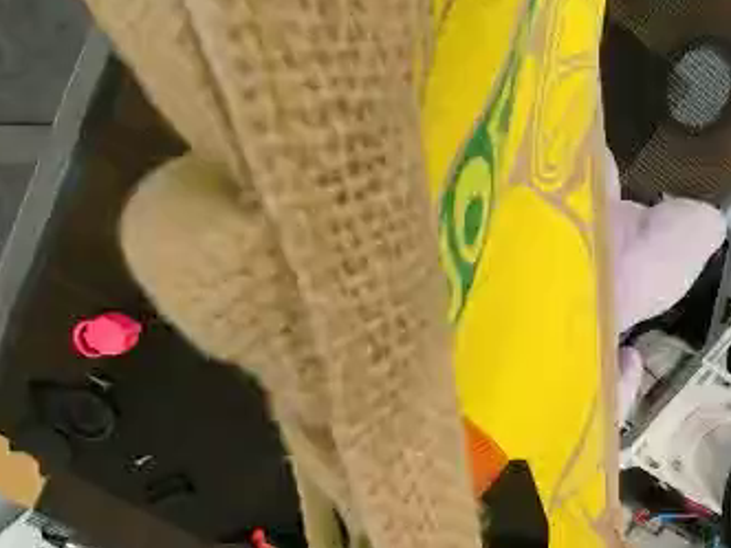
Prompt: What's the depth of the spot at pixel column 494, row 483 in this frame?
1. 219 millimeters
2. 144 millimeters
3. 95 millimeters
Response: 2

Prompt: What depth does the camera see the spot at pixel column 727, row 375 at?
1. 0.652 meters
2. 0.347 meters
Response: 1

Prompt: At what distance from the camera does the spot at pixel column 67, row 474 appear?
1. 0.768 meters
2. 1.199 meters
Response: 1

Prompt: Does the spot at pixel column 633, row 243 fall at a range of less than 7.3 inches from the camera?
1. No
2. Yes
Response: 1

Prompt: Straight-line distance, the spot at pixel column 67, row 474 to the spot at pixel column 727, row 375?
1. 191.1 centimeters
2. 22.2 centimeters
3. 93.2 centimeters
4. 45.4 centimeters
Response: 3

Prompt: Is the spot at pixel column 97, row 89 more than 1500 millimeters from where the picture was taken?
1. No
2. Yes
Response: 1

